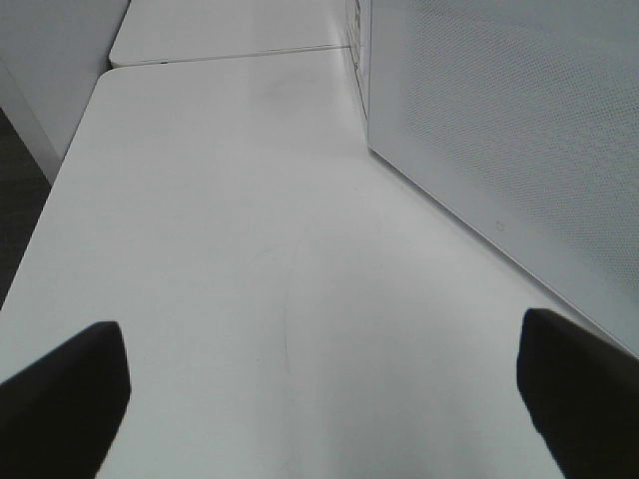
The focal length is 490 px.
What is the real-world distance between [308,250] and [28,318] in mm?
249

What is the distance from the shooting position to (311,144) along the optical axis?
0.570 m

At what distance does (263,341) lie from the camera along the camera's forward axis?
1.304ft

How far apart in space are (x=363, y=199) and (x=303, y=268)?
106 mm

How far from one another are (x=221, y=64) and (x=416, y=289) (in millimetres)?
460

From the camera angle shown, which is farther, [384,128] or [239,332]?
[384,128]

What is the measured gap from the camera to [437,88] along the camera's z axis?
0.408 metres

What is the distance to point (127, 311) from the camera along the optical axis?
428 millimetres

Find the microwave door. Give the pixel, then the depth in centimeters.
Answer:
(518, 130), 35.5 centimeters

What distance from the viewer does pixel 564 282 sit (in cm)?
39.5

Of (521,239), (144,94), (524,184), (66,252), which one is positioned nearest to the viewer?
(524,184)

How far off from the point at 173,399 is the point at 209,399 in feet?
0.089

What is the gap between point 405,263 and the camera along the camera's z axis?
44.3 centimetres

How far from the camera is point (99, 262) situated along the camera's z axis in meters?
0.469

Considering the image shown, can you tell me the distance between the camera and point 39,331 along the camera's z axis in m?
0.420

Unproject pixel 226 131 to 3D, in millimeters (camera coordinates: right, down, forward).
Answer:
(-111, -105, 600)

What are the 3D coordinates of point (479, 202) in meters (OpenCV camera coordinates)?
(0.141, -0.014, 0.430)

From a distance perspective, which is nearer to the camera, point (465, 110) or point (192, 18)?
point (465, 110)
